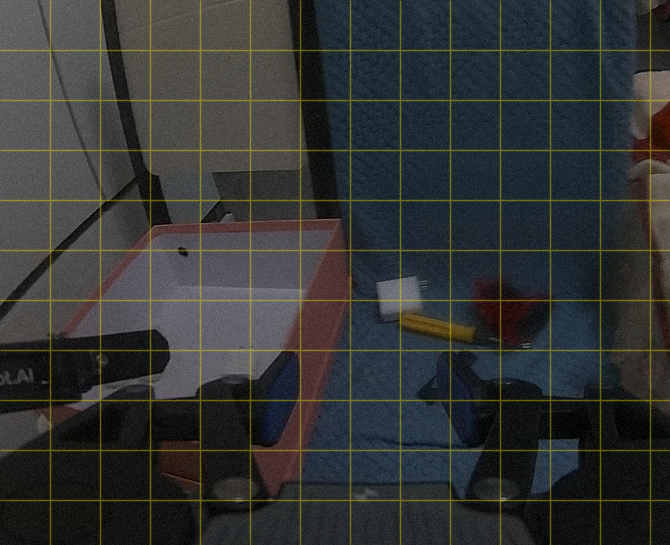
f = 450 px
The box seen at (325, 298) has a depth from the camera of 20.2 inches.
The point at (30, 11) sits 19.7 inches from the camera.
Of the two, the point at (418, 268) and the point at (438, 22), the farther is the point at (418, 268).
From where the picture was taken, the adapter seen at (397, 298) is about 22.6 inches away.
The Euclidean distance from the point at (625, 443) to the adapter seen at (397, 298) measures 20.4 inches.
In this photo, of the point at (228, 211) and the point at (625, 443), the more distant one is the point at (228, 211).
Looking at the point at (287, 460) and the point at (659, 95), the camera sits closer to the point at (287, 460).
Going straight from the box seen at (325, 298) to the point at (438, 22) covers 13.3 inches.
